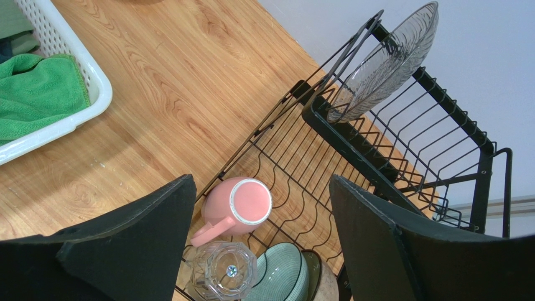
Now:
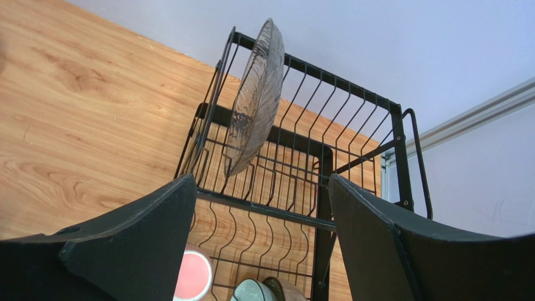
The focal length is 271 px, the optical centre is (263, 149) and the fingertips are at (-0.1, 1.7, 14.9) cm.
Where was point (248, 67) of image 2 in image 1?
[372, 53]
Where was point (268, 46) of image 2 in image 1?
[425, 24]
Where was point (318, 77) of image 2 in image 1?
[428, 87]
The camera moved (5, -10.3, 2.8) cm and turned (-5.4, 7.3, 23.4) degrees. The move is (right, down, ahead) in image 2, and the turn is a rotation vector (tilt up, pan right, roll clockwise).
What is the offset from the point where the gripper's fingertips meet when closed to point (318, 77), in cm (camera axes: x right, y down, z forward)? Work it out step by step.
In image 1: (428, 87)
Lens distortion: small
Without the rotation = (428, 87) rotated by (5.4, -7.3, -23.4) degrees = (348, 12)
Parallax in y = 12 - 77 = -65 px
Pixels from centre = 12 - 149 = -137 px
Depth = (focal length · move down - pixels from centre · move ahead) / parallax = (271 · (-10.3) - (-137) · 2.8) / (-65) = (-2791.3 - (-383.6)) / (-65) = -2407.7 / (-65) = 37.0 cm
Right of the camera = (x - centre x) · depth / focal length = (318 - 263) · 37.0 / 271 = 7.5 cm
Down from the camera = (y - centre y) · depth / focal length = (77 - 149) · 37.0 / 271 = -9.8 cm
Offset = (right, down, depth) - fingertips = (7.5, -9.8, 37.0) - (-0.1, 1.7, 14.9) = (7.6, -11.5, 22.1) cm
Between the fingers? no
